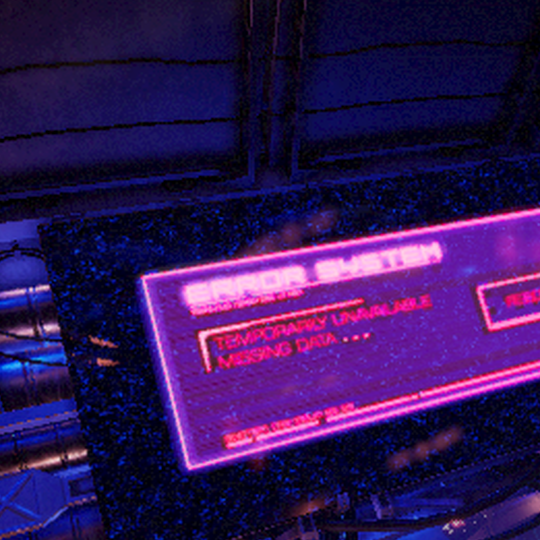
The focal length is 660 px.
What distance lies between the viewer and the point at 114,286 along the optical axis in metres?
8.76

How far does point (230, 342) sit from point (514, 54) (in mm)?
5904

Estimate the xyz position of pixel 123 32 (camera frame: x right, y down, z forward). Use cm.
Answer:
(-154, -256, 809)

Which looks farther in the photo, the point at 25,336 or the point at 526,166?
the point at 526,166

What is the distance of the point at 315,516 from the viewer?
905cm

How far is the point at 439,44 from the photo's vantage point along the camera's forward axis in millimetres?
9336

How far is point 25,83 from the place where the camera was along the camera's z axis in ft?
27.2

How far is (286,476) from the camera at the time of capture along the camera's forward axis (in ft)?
27.1

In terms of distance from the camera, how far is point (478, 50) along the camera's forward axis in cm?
959

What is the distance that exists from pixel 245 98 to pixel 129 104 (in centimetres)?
144

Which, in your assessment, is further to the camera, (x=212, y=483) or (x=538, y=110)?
(x=538, y=110)

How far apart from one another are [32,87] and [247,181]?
282 cm

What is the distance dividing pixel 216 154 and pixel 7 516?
534cm

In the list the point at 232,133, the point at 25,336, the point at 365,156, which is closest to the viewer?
the point at 25,336

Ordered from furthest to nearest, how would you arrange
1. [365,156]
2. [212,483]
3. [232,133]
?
[365,156]
[232,133]
[212,483]

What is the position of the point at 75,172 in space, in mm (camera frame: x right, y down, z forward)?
(-2434, -1175, 9295)

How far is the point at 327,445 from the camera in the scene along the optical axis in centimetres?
848

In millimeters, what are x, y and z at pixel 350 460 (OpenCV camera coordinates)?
(1083, 2545, 8464)

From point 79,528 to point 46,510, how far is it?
547 mm

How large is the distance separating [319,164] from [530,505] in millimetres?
29023

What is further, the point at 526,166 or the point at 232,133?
the point at 526,166

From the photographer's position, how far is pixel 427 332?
9.25 m

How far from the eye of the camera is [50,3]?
7650 millimetres
